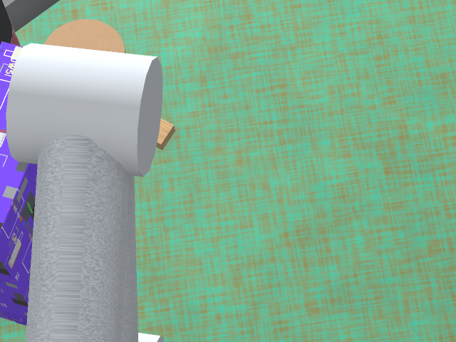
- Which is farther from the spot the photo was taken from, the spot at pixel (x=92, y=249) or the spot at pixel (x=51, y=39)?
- The spot at pixel (x=51, y=39)
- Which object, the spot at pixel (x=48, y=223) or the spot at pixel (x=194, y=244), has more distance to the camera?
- The spot at pixel (x=194, y=244)
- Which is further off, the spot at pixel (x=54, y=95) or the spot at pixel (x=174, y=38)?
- The spot at pixel (x=174, y=38)
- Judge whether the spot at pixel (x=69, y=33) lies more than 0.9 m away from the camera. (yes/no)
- Yes
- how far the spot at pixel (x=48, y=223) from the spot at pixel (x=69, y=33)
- 0.56 m
